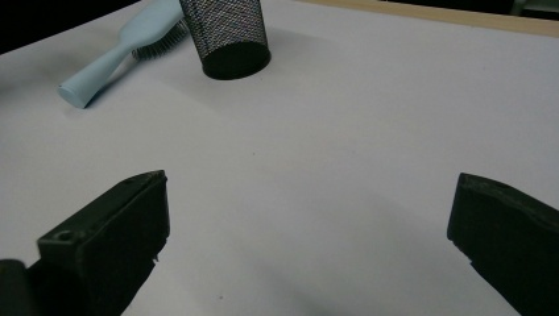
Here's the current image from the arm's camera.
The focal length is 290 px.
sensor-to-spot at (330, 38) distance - 35.4 centimeters.
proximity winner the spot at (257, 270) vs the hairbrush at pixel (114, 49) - The spot at (257, 270).
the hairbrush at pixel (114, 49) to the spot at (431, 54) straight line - 36.9 centimeters.
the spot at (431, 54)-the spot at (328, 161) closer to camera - The spot at (328, 161).
